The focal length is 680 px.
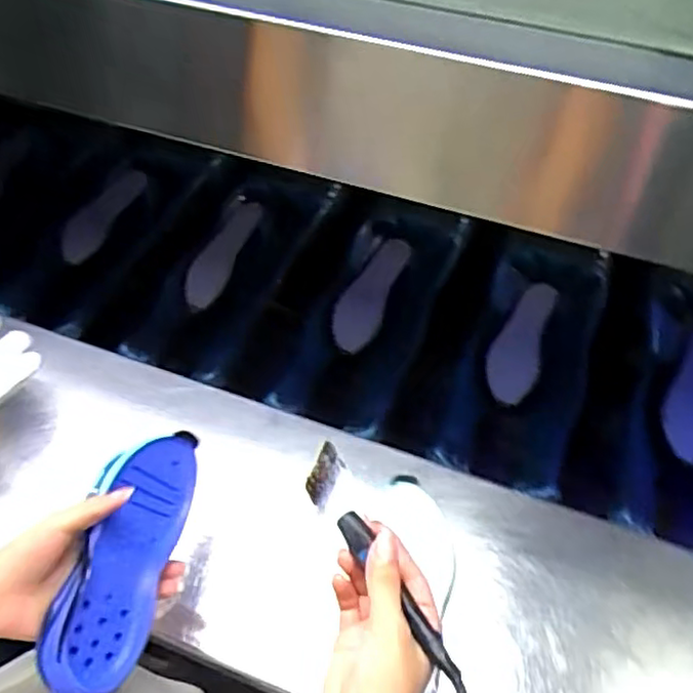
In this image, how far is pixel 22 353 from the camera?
0.721 meters

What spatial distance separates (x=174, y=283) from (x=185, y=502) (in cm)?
37.5

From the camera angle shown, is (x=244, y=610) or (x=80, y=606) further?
(x=244, y=610)

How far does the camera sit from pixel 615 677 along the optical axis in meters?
0.553

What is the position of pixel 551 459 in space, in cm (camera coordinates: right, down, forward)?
(24.0, 13.3, 79.9)

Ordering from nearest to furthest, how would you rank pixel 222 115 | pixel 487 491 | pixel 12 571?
1. pixel 12 571
2. pixel 222 115
3. pixel 487 491

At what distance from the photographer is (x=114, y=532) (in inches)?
20.17

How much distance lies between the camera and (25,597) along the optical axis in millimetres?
458

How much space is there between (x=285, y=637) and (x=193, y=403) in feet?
0.843

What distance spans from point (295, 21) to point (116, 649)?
0.425 metres

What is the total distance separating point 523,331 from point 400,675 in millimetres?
479

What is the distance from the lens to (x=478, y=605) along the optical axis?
580 millimetres

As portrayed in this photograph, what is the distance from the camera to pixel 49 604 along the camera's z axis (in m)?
0.464

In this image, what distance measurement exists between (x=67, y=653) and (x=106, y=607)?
0.038 meters

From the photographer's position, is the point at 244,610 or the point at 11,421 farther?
the point at 11,421

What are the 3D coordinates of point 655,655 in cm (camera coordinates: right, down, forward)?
(25.5, 25.5, 56.0)

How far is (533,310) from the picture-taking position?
0.783 m

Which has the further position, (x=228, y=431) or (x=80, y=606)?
(x=228, y=431)

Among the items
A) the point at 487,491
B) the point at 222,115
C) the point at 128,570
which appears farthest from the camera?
the point at 487,491

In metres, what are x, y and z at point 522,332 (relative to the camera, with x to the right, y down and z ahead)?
(0.200, -0.016, 0.776)

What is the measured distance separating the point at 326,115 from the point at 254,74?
60 mm

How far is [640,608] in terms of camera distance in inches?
22.83

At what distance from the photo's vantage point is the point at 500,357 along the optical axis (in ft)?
2.515
